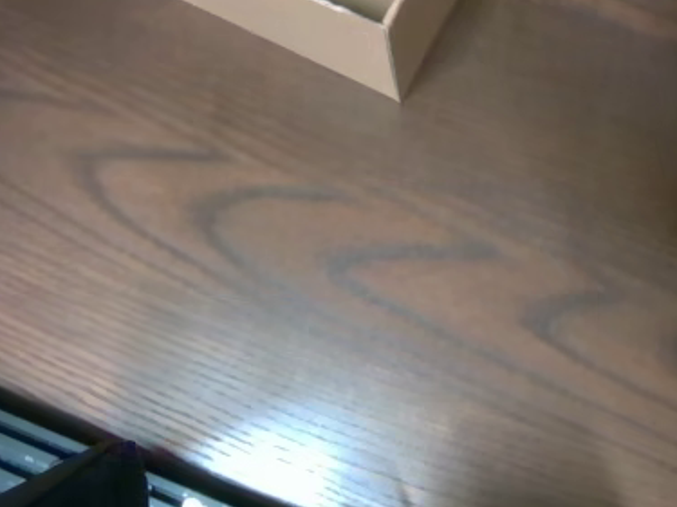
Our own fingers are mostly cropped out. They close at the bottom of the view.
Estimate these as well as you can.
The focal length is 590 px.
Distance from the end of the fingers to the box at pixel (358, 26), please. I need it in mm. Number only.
277
